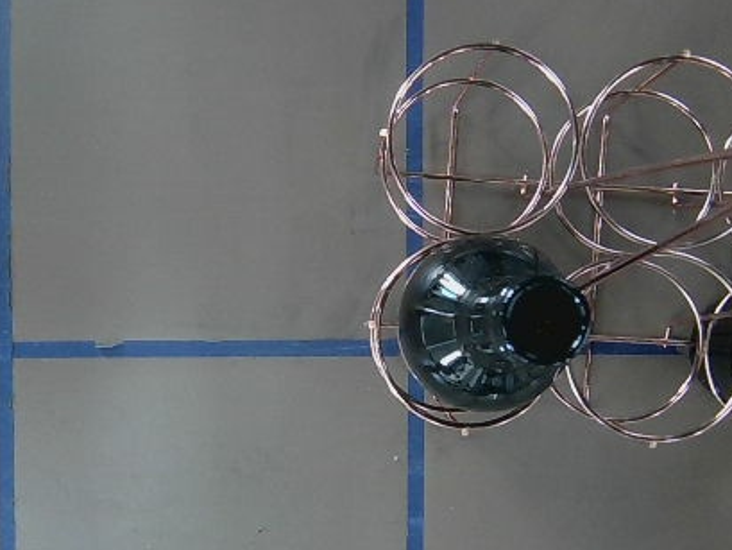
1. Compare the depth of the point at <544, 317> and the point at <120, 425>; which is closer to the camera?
The point at <544, 317>
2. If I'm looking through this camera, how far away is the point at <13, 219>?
~48.7 centimeters
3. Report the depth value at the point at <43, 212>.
~48.7 centimeters
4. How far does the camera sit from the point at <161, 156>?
~48.8 centimeters
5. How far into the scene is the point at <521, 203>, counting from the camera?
~48.9 centimeters
